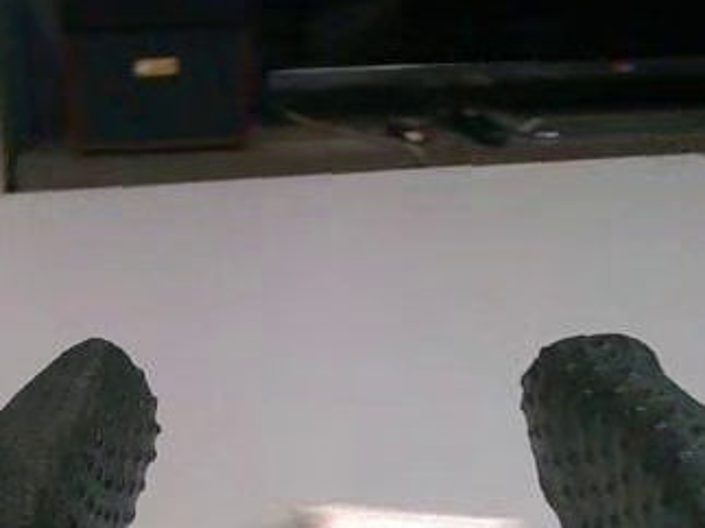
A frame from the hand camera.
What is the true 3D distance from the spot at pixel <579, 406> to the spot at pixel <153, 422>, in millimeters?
54mm
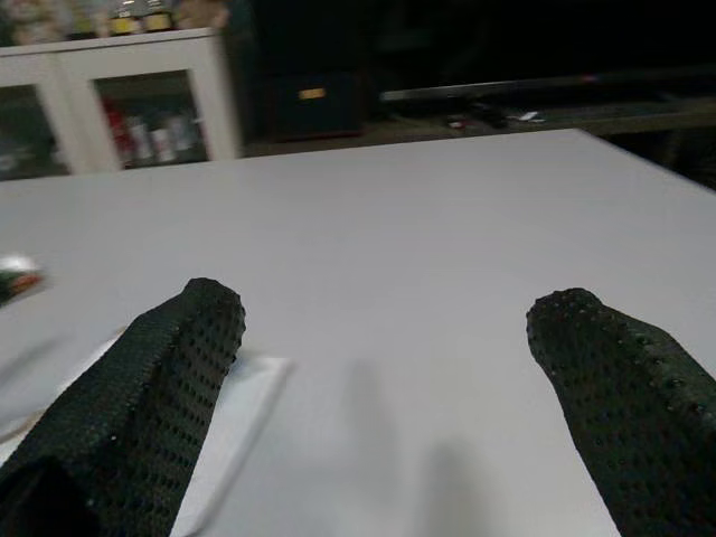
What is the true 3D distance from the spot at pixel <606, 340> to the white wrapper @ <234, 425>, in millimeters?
182mm
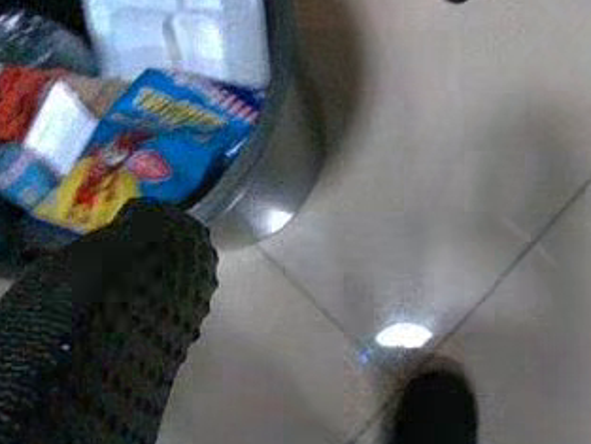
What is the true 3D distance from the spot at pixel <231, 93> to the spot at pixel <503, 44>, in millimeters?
237mm
